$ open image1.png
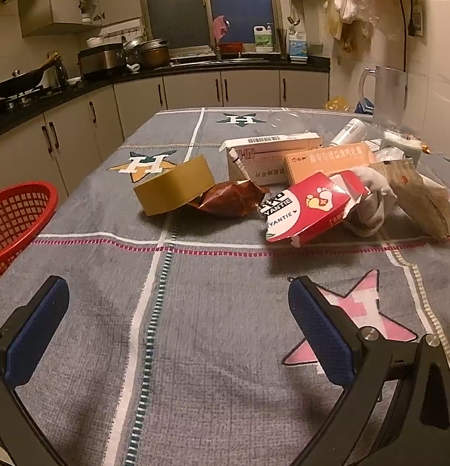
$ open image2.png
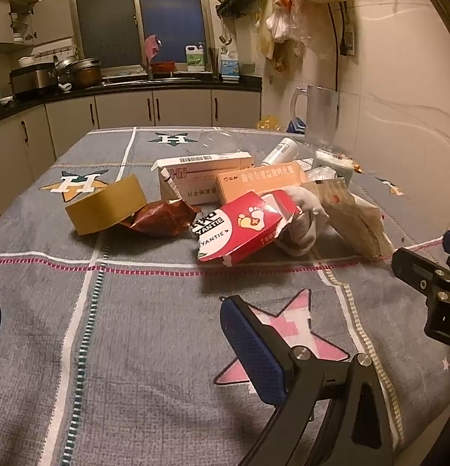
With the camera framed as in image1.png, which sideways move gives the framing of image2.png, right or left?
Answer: right
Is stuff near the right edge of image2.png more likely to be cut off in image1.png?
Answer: yes
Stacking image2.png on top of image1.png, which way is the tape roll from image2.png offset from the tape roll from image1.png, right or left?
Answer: left
